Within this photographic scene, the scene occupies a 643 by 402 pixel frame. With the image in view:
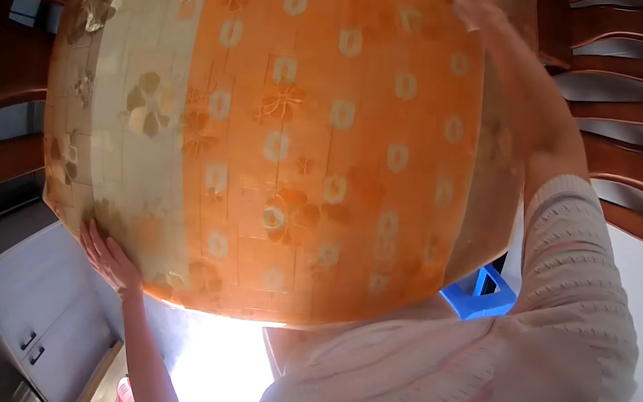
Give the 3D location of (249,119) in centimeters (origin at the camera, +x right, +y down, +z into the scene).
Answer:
(-9.2, -9.9, 33.7)

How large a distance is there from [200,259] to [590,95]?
1.189 meters

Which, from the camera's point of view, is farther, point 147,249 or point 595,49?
point 595,49

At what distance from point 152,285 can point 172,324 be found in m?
1.213

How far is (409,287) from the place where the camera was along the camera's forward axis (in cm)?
41.3

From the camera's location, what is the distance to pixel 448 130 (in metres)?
0.353

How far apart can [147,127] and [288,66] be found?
213 millimetres

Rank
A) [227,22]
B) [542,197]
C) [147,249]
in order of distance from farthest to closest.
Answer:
[147,249] > [227,22] > [542,197]

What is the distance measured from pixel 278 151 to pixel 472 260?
0.345 meters

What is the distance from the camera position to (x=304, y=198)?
1.210 ft

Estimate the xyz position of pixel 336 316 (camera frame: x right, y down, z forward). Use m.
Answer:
(0.021, 0.183, 0.424)

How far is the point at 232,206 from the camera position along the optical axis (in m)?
0.364

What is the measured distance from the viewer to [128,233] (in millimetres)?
367

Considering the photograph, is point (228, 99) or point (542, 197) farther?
point (228, 99)

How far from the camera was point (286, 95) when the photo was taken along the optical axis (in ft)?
1.098

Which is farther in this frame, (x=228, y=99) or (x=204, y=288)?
(x=204, y=288)

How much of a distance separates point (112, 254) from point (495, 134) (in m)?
0.629

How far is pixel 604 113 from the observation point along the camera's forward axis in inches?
22.09

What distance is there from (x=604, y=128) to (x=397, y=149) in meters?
0.871

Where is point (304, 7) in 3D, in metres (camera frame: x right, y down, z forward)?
(-0.029, -0.250, 0.306)

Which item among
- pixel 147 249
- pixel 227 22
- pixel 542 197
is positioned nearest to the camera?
pixel 542 197

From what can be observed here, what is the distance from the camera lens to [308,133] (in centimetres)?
34.7

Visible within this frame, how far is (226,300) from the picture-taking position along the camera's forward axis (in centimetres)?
40.7
